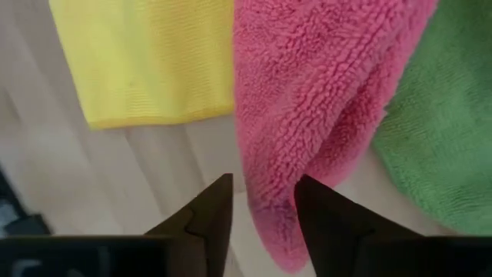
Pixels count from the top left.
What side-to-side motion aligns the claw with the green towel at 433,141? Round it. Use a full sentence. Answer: The lateral move that lines the hand up with the green towel at 433,141 is 0.08 metres to the right.
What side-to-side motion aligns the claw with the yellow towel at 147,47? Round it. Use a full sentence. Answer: The lateral move that lines the hand up with the yellow towel at 147,47 is 0.07 metres to the left.
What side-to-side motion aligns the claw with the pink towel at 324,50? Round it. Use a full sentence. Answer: The lateral move that lines the hand up with the pink towel at 324,50 is 0.02 metres to the right.
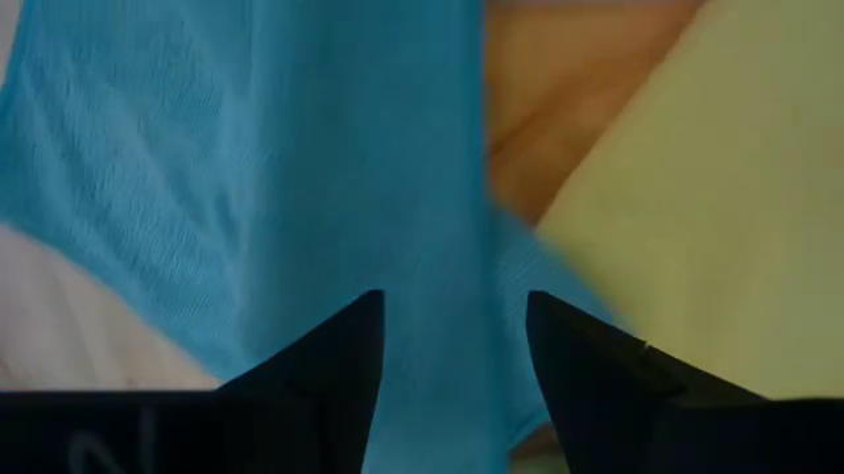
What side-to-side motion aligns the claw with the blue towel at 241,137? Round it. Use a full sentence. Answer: The lateral move that lines the hand up with the blue towel is 0.09 metres to the left.
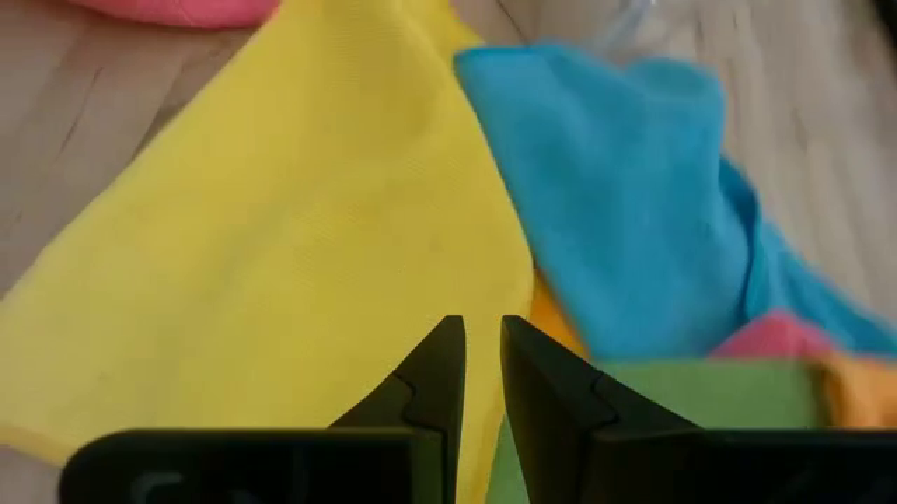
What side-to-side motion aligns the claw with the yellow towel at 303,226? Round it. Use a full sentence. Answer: The lateral move that lines the hand up with the yellow towel at 303,226 is 0.07 metres to the left.
